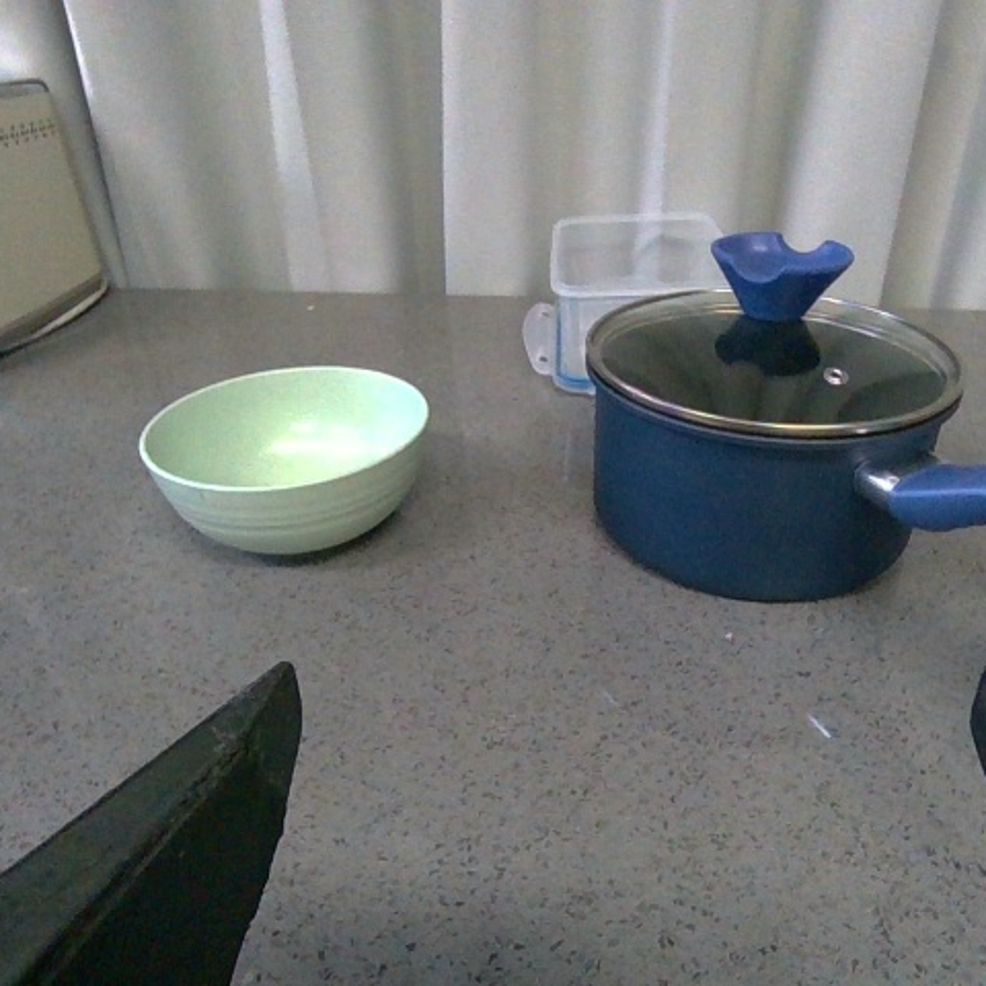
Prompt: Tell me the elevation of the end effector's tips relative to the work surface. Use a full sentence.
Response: To bring its tips level with the work surface, the hand must descend 14.8 cm.

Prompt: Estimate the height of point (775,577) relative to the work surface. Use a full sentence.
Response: Relative to the work surface, the height of point (775,577) is 1.6 cm.

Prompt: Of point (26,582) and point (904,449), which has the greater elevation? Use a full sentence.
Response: The one that's higher is point (904,449).

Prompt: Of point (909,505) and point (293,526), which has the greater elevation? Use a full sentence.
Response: Of point (909,505) and point (293,526), point (909,505) is higher.

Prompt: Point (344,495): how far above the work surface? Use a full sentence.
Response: Relative to the work surface, the height of point (344,495) is 4.3 cm.

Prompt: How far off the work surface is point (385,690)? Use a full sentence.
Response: Relative to the work surface, the height of point (385,690) is 0.0 cm.

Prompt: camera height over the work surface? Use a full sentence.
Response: The camera is 21.9 cm above the work surface.

